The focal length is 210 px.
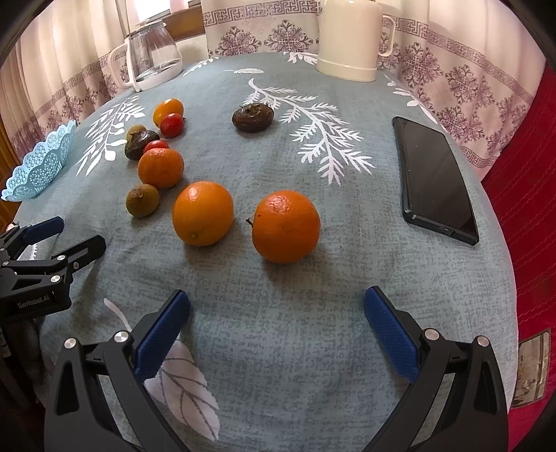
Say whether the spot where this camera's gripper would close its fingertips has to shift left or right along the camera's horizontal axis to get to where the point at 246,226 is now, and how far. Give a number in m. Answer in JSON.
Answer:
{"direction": "left", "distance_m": 0.020}

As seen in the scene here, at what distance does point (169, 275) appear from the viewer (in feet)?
0.38

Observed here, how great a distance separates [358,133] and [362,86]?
0.18 meters

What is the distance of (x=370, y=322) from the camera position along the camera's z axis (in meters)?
0.09

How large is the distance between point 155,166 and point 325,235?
13.3 centimetres

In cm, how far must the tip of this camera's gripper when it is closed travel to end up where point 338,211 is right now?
6.4

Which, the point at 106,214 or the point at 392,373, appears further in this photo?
the point at 106,214

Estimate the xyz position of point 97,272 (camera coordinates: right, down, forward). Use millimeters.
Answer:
(-134, 32, 115)

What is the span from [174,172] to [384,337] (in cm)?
17.3

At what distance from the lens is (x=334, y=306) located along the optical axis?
4.07 inches

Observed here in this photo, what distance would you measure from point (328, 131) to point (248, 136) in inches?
3.15

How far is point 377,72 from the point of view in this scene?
346 mm

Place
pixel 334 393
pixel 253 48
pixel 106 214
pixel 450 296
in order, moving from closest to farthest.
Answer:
pixel 334 393
pixel 450 296
pixel 106 214
pixel 253 48

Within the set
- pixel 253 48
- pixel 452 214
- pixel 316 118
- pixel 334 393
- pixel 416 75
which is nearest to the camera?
pixel 334 393

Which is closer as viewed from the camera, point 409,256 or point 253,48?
point 409,256

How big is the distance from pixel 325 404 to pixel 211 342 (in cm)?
6.4

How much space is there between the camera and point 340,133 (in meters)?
0.20

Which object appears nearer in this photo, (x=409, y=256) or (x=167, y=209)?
(x=409, y=256)

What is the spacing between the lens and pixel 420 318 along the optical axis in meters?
0.09

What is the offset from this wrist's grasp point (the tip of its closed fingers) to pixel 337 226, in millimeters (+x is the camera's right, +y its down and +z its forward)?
(37, -38, 2)

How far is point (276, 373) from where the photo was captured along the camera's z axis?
0.277 ft

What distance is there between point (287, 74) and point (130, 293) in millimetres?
387

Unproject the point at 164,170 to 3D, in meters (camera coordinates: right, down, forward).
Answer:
(-0.085, -0.045, 0.143)

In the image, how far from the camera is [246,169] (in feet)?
0.55

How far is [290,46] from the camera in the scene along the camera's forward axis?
1.489 ft

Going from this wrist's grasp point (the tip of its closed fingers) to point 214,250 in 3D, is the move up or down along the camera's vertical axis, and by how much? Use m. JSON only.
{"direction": "up", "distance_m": 0.024}

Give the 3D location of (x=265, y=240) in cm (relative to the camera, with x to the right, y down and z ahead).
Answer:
(-0.5, 0.5, 10.2)
